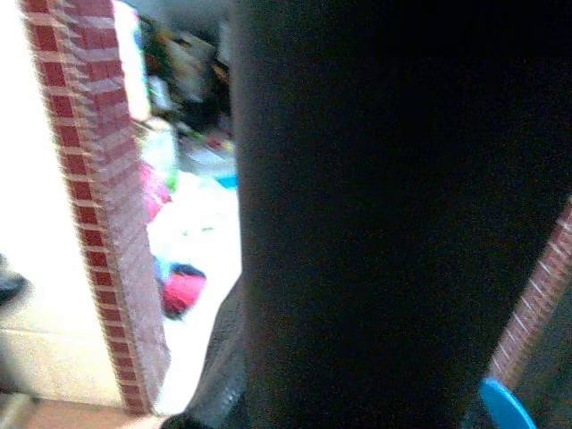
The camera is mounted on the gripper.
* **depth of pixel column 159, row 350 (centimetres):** 92.5
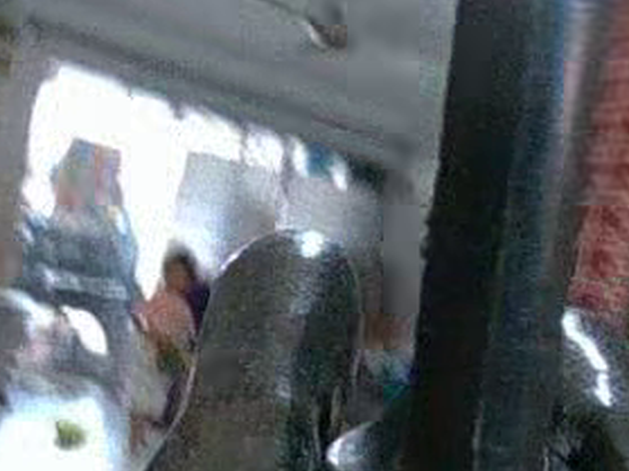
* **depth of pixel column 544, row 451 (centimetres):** 6.4
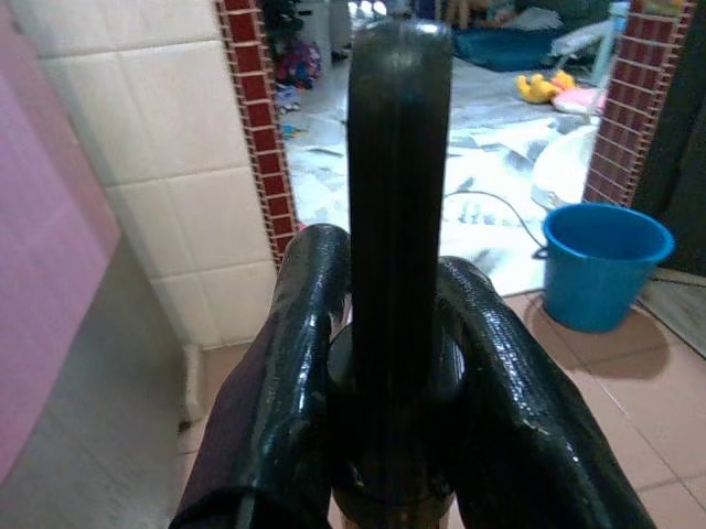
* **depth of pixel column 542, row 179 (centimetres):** 160.0
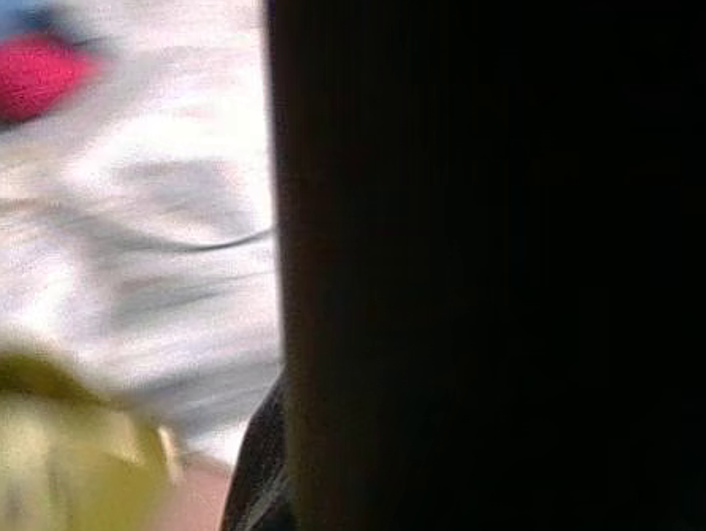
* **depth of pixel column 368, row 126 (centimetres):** 7.5
